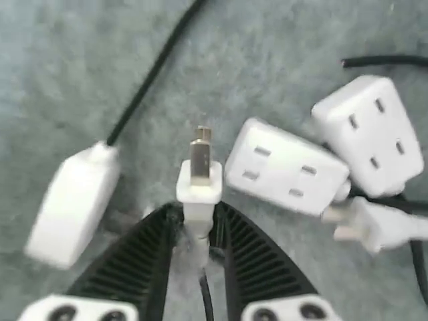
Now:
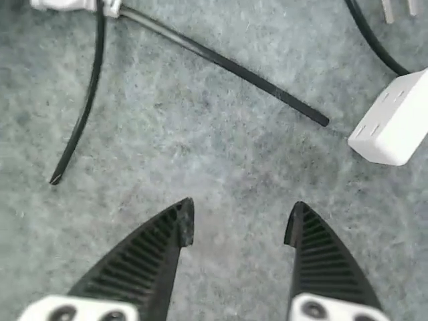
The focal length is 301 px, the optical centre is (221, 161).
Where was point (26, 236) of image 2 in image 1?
out of view
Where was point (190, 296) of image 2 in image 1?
out of view
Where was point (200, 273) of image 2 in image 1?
out of view
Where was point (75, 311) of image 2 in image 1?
on the gripper
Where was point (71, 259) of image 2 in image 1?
out of view
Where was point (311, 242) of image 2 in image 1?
on the gripper
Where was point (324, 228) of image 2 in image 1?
on the gripper
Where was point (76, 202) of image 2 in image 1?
out of view
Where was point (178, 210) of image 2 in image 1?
on the gripper
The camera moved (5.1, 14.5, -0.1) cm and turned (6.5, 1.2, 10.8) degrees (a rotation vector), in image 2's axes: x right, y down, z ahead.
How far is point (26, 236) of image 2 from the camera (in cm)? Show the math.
Same point in image 1: out of view, so can't triangulate
Estimated depth ≈ 17.1 cm
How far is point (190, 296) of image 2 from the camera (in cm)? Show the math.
Same point in image 1: out of view, so can't triangulate
Estimated depth ≈ 18.5 cm
